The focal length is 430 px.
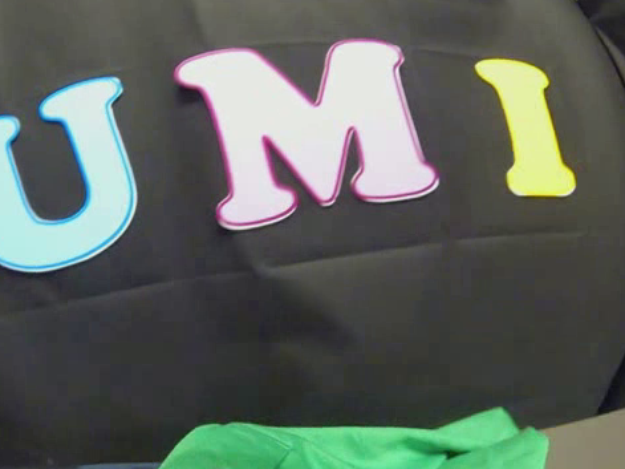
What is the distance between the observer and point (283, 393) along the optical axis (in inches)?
26.77

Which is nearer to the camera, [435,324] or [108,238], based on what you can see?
[108,238]

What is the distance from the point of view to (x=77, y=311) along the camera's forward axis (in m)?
0.60

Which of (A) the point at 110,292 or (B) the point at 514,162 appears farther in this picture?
(B) the point at 514,162

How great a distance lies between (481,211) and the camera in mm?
717

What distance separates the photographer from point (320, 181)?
0.66 metres

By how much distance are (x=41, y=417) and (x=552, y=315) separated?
1.01m

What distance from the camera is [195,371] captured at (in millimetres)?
649

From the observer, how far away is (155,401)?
0.64 metres

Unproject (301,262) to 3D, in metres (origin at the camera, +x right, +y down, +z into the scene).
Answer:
(-0.016, 0.048, 0.666)

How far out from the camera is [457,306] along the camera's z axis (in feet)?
2.37

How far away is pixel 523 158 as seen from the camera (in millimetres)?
722

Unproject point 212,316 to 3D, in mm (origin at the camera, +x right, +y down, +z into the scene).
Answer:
(-153, 145, 647)

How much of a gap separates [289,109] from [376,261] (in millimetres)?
294

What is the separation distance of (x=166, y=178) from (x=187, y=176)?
0.03 m

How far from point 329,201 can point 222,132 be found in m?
0.20

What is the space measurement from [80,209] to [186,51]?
0.33 metres

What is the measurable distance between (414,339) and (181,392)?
0.41m

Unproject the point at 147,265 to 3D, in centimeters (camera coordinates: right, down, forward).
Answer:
(-24.6, 4.8, 62.2)

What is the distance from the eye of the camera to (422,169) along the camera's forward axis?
2.277ft

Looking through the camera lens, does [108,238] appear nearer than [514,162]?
Yes
